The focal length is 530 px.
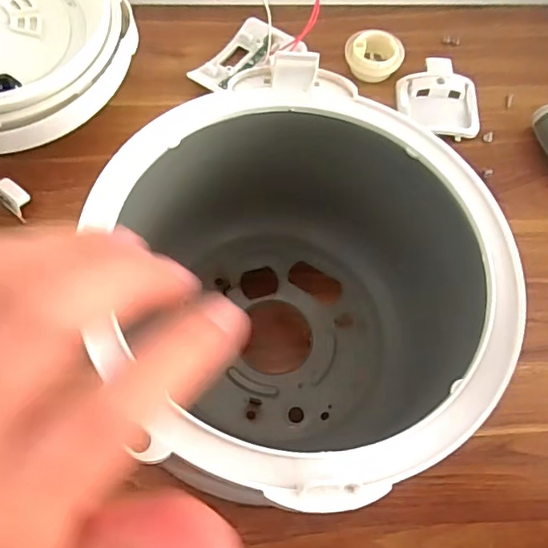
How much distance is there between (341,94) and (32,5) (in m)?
0.30

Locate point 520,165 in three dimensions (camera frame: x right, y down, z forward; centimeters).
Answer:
(21.6, -9.5, 46.5)

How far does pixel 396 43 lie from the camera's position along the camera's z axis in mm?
491

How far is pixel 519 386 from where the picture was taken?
1.231 ft

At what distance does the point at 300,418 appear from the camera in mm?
327

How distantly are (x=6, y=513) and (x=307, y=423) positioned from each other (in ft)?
0.69

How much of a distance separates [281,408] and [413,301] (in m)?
0.11

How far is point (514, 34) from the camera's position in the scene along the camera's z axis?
1.760 ft

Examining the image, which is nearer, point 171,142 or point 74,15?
point 171,142

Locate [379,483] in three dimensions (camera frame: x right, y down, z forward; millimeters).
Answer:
(41, 81, 205)

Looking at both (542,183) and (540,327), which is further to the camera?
(542,183)

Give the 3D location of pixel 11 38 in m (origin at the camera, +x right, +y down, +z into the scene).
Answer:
(-0.206, -0.185, 0.417)

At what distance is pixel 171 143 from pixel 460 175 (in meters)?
0.15

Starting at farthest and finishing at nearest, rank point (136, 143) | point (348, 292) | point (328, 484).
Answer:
point (348, 292) > point (136, 143) > point (328, 484)

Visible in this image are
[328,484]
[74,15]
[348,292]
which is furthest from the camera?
[74,15]

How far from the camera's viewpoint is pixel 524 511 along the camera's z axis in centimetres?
33.7

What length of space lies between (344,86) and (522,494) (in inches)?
10.97

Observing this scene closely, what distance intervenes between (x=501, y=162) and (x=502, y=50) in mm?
142

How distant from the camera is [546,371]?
14.98 inches

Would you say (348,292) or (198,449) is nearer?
(198,449)

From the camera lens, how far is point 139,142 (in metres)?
0.26

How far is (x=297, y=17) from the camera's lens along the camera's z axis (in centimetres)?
53.0

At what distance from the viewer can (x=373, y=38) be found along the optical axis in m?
0.50
